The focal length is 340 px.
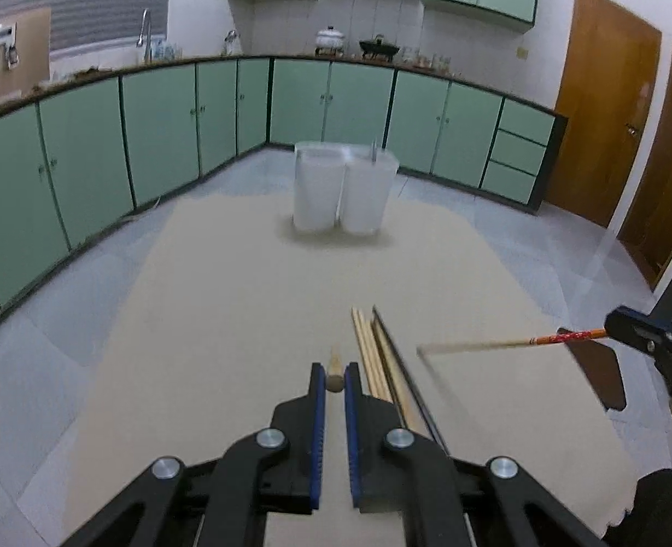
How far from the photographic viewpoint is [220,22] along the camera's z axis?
2.055 meters

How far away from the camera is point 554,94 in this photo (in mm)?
1986

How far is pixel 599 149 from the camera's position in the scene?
204.1 centimetres

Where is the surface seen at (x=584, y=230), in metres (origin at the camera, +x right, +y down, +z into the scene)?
(1.974, -0.372, 2.138)

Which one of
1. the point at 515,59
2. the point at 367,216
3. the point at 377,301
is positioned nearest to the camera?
the point at 377,301

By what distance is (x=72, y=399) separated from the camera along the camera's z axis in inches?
27.55

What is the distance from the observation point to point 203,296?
382mm

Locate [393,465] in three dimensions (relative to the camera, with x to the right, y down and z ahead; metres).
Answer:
(0.013, 0.044, 0.067)

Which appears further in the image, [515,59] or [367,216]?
[515,59]

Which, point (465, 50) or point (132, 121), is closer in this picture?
point (132, 121)

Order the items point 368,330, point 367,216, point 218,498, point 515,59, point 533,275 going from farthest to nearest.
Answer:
1. point 515,59
2. point 533,275
3. point 367,216
4. point 368,330
5. point 218,498

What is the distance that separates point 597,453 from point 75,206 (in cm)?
172.7

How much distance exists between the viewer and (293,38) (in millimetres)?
2424

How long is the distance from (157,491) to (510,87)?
2.929 meters

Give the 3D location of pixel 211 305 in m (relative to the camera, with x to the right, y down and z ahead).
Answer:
(-0.145, 0.036, 0.373)

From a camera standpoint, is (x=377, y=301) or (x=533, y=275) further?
(x=533, y=275)

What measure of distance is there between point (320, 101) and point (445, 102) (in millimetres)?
884

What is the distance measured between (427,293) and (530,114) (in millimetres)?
2054

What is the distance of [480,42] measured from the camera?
199.3 centimetres

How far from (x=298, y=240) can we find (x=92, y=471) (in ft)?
1.335

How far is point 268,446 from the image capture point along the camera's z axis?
2.71 inches

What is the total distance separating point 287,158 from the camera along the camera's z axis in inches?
93.91

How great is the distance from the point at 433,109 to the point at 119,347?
2239mm
